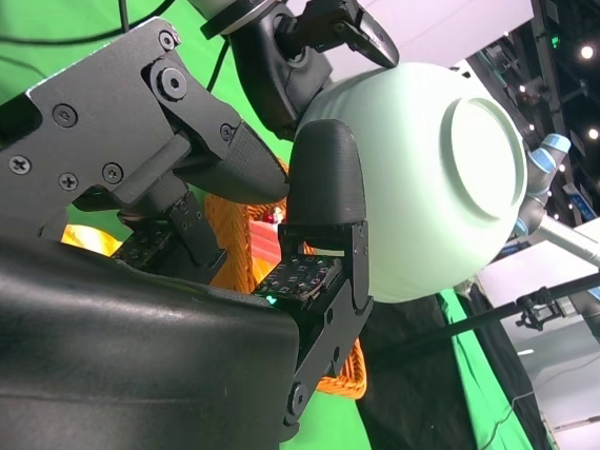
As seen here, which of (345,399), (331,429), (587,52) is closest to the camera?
(331,429)

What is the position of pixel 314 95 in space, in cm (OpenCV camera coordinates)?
(1.1, -10.3, 32.4)

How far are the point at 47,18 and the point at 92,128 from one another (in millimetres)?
476

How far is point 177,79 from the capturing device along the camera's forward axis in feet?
0.261

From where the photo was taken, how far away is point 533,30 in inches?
197.95

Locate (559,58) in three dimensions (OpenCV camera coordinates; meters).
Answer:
(3.275, -2.100, 5.054)

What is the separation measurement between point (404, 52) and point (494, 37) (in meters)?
0.628

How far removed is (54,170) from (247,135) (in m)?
0.047

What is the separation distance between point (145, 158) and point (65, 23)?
487 mm

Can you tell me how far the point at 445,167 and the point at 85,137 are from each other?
0.241m

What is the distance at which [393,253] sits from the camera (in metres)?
0.285

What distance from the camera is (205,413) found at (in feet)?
0.205

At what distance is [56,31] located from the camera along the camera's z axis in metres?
0.431

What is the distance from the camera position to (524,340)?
4.762 feet

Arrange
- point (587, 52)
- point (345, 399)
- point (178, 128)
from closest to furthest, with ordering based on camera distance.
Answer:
point (178, 128) < point (345, 399) < point (587, 52)

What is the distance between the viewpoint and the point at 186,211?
0.361 feet

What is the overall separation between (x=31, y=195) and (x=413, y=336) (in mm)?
935

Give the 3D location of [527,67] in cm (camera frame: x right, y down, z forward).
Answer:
(291.1, -200.4, 512.7)

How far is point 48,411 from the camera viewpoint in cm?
4.5

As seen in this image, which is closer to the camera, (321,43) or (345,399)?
(321,43)

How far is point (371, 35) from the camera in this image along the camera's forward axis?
28.7cm

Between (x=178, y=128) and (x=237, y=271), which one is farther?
(x=237, y=271)

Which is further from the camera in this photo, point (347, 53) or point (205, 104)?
point (347, 53)
